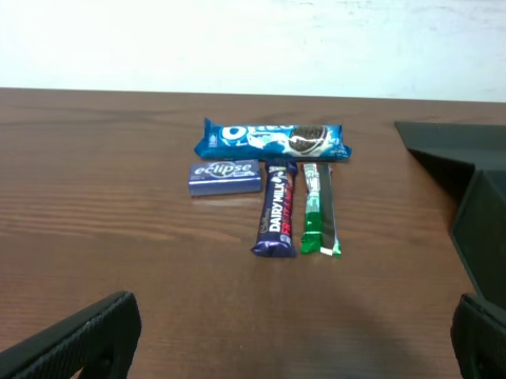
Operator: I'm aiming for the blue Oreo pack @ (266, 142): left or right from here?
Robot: Left.
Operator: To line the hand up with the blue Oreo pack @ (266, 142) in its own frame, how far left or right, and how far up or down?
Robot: Left by 1.3 inches and down by 2.2 inches.
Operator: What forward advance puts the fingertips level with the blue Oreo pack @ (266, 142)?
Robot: 12.7 inches.
